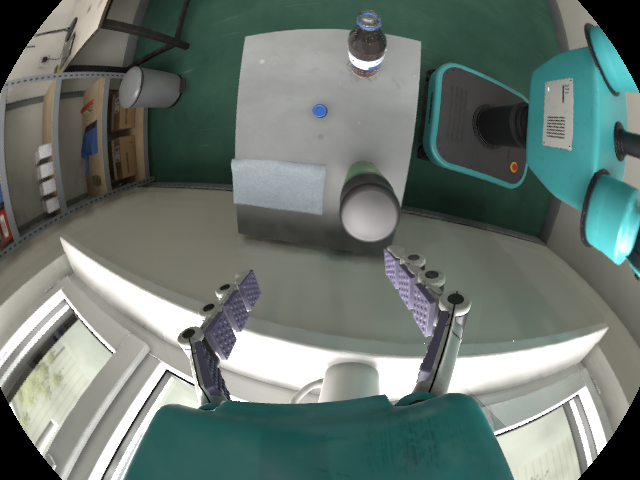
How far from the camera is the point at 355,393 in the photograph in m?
0.191

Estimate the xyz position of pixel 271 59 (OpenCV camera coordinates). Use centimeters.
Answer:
(-11.3, -41.9, 35.9)

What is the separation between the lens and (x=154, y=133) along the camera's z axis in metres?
1.063

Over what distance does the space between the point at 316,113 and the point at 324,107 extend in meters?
0.022

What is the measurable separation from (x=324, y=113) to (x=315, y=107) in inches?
0.95

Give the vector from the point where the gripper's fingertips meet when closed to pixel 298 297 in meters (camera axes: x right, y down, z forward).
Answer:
(-0.041, 0.085, 0.253)

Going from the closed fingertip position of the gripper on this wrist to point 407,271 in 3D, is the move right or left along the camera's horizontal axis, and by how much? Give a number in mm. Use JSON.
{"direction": "right", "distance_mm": 49}

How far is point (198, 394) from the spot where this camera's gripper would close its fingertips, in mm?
107

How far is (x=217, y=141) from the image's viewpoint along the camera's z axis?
1047 millimetres

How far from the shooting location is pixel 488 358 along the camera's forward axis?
20.8 cm

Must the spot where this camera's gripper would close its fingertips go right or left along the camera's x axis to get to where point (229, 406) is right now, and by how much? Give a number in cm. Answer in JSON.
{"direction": "left", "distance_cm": 2.3}

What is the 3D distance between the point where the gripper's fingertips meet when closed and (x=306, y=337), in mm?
140

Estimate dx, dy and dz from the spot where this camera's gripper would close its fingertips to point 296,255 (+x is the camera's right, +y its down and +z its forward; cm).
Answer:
(-6.0, 1.3, 39.3)

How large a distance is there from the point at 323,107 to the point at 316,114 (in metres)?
0.022

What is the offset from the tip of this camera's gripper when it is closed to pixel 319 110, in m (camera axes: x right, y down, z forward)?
(-0.001, -0.302, 0.246)

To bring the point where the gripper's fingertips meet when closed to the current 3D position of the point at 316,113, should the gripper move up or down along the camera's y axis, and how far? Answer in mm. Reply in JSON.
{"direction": "up", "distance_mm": 296}

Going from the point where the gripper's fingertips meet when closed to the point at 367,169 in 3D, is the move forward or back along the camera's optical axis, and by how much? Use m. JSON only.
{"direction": "forward", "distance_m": 0.144}

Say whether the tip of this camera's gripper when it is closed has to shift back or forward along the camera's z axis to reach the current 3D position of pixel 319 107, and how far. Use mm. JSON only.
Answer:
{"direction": "forward", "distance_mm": 243}

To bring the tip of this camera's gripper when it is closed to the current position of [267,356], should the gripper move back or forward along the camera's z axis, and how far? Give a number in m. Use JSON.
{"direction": "forward", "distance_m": 0.115}

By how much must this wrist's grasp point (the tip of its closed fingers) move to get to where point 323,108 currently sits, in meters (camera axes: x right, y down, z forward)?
(0.008, -0.305, 0.243)
